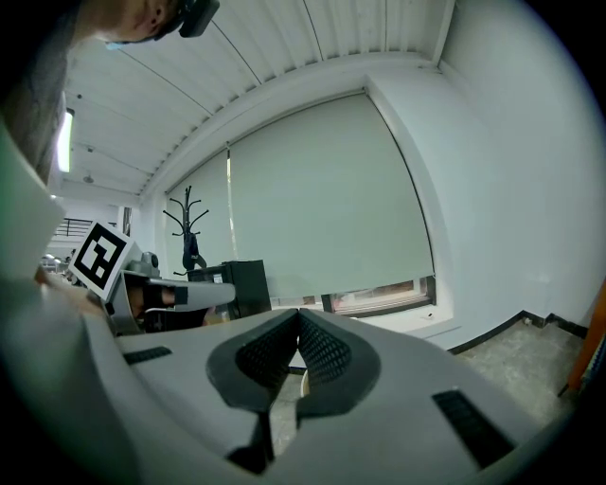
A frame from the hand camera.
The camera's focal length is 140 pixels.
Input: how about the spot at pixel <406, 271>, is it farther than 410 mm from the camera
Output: yes
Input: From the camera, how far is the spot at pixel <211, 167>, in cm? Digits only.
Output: 163.8
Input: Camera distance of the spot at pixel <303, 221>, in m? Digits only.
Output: 1.197
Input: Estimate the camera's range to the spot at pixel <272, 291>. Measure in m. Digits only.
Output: 1.275
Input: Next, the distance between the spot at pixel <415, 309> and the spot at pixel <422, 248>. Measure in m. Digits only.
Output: 0.520
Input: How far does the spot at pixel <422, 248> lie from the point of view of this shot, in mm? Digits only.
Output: 892
